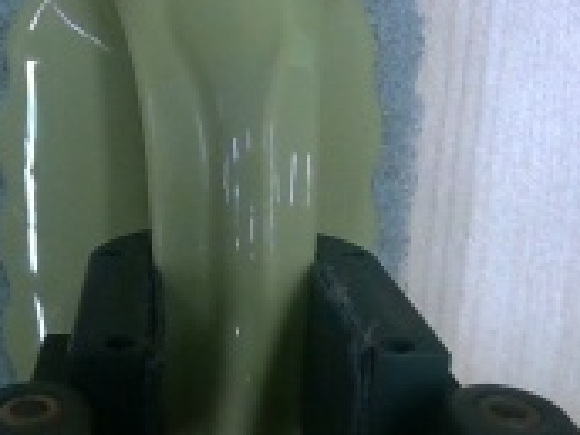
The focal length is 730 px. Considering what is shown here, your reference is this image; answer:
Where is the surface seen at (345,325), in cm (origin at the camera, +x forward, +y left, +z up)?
(8.5, -0.6, -1.2)

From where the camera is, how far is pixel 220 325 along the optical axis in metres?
0.094

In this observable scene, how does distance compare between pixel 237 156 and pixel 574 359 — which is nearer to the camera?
pixel 237 156

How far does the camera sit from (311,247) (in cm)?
9.8

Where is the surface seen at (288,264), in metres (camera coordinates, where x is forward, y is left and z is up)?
(0.096, 0.001, -0.006)

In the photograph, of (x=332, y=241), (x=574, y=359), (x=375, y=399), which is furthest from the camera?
(x=574, y=359)

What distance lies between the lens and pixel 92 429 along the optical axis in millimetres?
68

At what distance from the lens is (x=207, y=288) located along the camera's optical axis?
0.309 feet

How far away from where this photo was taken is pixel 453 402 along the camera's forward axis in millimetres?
77

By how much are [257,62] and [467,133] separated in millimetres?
113

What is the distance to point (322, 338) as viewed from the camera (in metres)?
0.092

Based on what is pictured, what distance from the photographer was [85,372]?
0.242 ft

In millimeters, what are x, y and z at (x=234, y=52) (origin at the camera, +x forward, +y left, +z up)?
(95, 7, 21)

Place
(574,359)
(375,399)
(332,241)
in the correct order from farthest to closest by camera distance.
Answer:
(574,359)
(332,241)
(375,399)

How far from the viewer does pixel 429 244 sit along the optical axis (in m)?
0.199

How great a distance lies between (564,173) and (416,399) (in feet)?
0.440

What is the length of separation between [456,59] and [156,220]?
0.408ft

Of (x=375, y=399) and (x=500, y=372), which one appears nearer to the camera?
(x=375, y=399)

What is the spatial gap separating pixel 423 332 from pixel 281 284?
0.020 m

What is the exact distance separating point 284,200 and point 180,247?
0.58 inches

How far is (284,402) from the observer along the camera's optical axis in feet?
0.320
